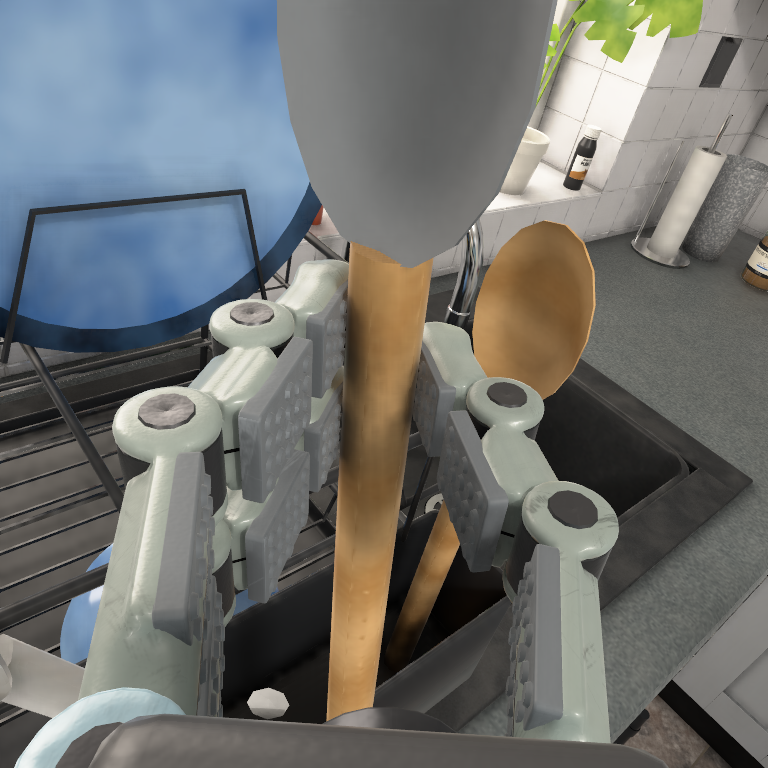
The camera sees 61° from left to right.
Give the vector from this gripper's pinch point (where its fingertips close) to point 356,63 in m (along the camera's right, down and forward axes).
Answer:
(-0.004, -0.054, -0.031)

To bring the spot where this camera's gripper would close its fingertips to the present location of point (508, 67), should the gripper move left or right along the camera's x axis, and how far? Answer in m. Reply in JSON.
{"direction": "right", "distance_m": 0.019}

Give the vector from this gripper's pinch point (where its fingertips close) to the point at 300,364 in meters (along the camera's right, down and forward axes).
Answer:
(-0.013, 0.000, -0.038)

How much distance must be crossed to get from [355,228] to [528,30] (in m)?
0.046

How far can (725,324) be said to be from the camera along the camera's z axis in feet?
3.954

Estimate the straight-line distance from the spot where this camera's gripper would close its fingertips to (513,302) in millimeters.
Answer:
135

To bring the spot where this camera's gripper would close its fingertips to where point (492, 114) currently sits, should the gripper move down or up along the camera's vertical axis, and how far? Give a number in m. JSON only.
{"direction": "up", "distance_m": 0.039}

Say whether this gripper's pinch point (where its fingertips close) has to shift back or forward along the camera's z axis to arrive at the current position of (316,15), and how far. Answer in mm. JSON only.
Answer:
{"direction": "back", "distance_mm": 35}

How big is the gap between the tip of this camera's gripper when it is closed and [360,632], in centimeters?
8.6

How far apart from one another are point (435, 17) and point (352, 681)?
0.183 meters

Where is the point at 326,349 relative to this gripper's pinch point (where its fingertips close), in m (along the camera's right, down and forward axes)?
(-0.010, -0.004, -0.023)

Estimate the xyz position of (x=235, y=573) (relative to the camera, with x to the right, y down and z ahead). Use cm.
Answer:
(-2.7, 3.4, 11.7)

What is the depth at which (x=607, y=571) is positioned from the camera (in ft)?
2.174

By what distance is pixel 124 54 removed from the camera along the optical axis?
32.7 centimetres

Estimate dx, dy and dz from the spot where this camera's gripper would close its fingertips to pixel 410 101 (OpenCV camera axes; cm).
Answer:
(0.5, -4.6, -3.3)

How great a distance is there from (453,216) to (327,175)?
29mm

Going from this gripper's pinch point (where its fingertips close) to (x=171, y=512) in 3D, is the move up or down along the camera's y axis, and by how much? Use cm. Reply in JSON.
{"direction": "down", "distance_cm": 1.8}

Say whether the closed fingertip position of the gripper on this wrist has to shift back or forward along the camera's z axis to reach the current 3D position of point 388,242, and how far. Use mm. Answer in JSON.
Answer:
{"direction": "back", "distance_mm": 27}

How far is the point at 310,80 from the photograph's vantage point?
0.381 feet

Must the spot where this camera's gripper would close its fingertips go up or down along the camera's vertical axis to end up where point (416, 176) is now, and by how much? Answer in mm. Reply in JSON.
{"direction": "up", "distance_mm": 34}
